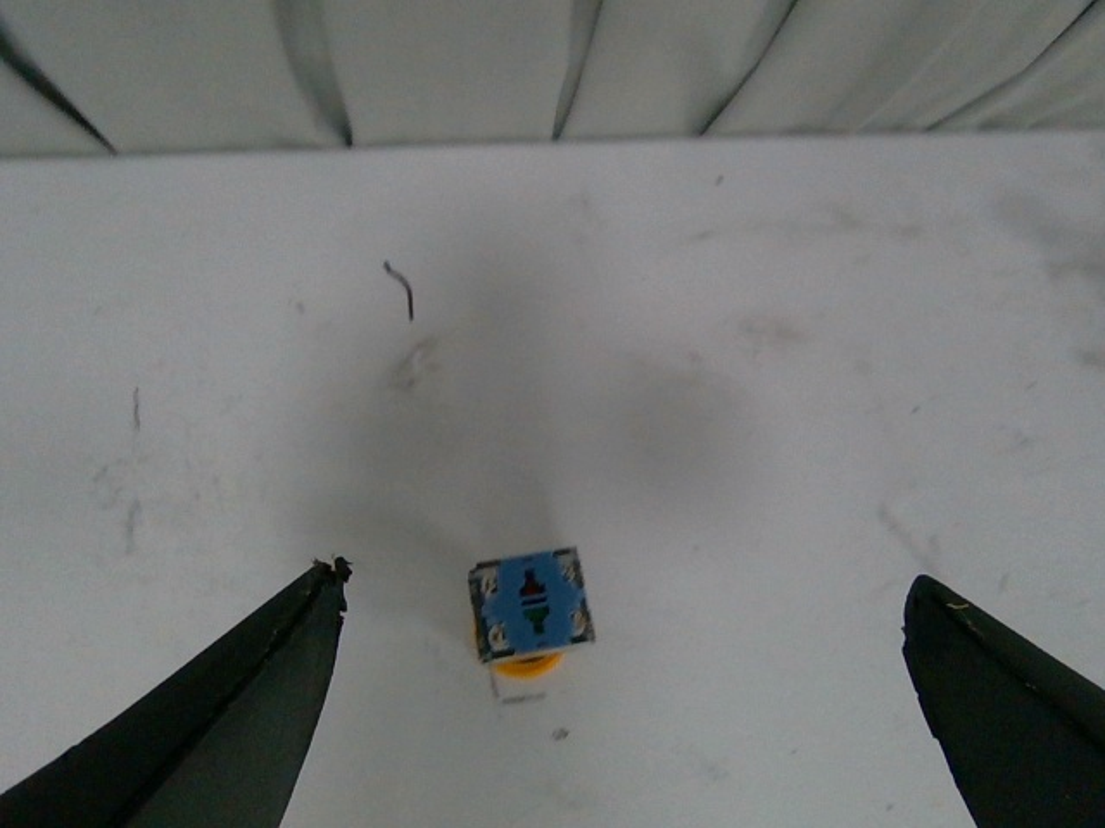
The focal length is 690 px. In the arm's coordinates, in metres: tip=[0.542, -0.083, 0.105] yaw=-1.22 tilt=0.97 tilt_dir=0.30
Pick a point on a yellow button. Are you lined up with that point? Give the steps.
Yellow button: pixel (534, 613)
Where the gripper would land if lowered straight down: (547, 662)
Error right in the image ≈ -0.004 m
Error up in the image ≈ 0.013 m
Image right, in the arm's axes = (cos(yaw), sin(yaw)) = (cos(-1.22), sin(-1.22)) = (0.344, -0.939)
Image up, in the arm's axes = (-sin(yaw), cos(yaw)) = (0.939, 0.344)
Move = error right * image right + error up * image up = -0.004 * (0.344, -0.939) + 0.013 * (0.939, 0.344) = (0.011, 0.008) m
Goal = tip + move = (0.542, -0.083) + (0.011, 0.008) = (0.553, -0.075) m
Length of the move = sqrt(0.011^2 + 0.008^2) = 0.014 m
Lined up (within 0.02 m)? 0.014 < 0.02, so yes
